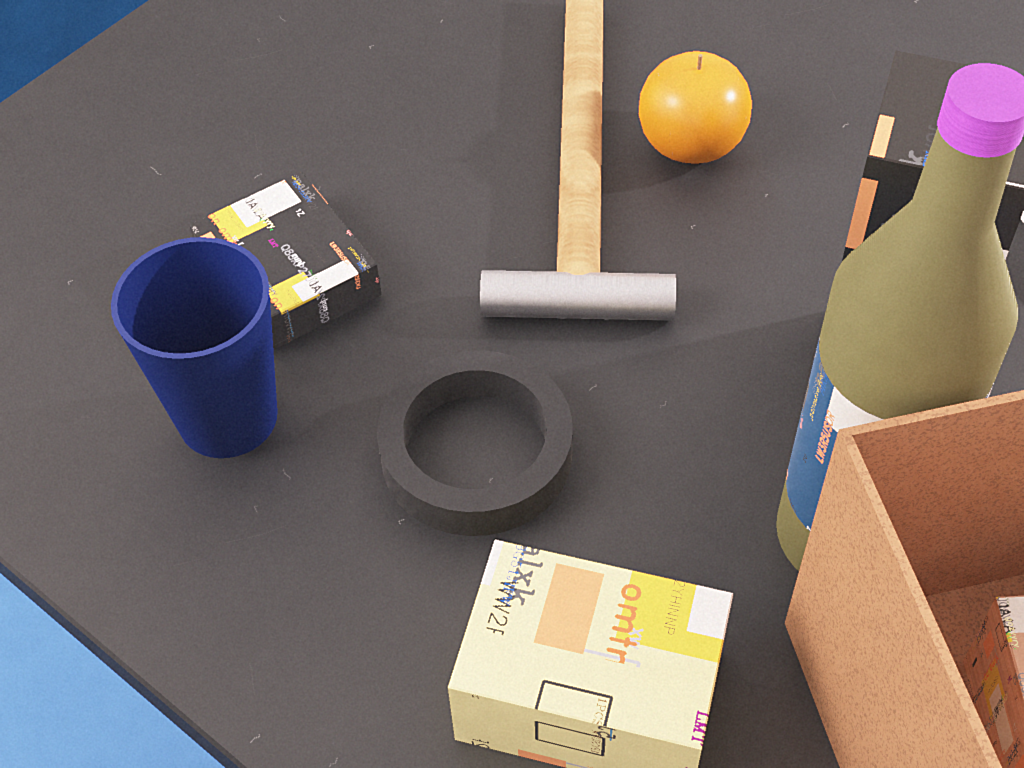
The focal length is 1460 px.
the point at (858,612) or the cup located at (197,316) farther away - The cup located at (197,316).
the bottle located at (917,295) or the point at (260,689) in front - The bottle located at (917,295).
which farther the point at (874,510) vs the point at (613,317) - The point at (613,317).
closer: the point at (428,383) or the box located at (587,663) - The box located at (587,663).
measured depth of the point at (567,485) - 30.6 inches.
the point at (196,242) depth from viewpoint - 29.4 inches.
